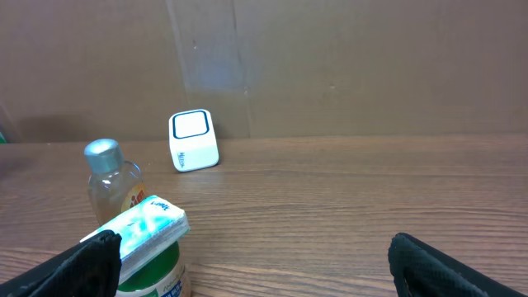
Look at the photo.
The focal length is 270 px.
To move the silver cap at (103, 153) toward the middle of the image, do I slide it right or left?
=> right
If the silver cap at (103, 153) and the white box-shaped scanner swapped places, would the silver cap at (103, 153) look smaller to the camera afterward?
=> yes
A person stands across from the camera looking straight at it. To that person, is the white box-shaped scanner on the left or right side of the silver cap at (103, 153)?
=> left
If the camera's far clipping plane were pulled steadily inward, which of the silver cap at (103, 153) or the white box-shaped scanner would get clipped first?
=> the white box-shaped scanner
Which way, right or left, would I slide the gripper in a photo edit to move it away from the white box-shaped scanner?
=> right
